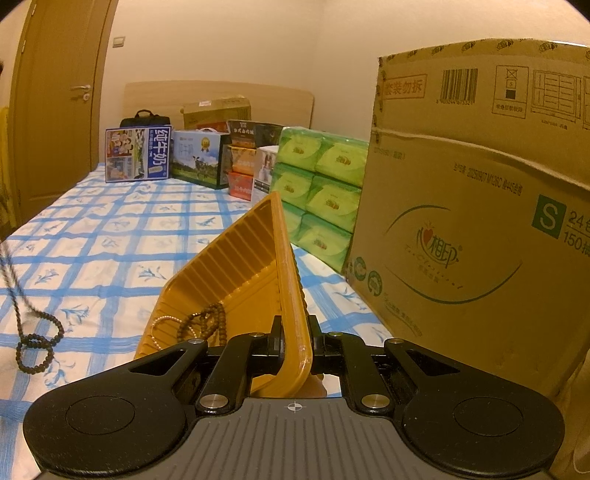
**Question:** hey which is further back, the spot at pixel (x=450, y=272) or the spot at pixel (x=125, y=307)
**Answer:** the spot at pixel (x=125, y=307)

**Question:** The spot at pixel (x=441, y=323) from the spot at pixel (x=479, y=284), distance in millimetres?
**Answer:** 73 millimeters

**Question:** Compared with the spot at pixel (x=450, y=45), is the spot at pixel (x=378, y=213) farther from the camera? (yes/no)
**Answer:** yes

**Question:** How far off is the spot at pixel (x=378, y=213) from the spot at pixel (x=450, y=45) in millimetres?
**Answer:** 268 millimeters

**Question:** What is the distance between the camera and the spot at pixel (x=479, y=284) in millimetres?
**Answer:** 229 millimeters

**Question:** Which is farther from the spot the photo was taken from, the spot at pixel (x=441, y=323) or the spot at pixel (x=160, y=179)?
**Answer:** the spot at pixel (x=160, y=179)

